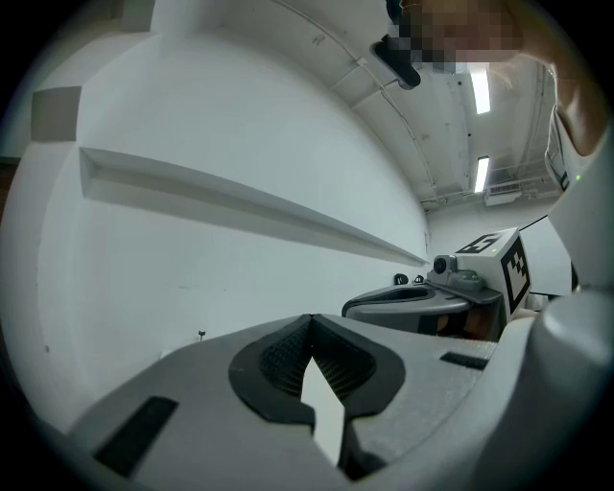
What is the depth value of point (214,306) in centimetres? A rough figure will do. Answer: ~58 cm
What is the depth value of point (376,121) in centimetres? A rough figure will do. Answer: ~166 cm
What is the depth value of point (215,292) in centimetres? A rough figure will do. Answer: ~59 cm
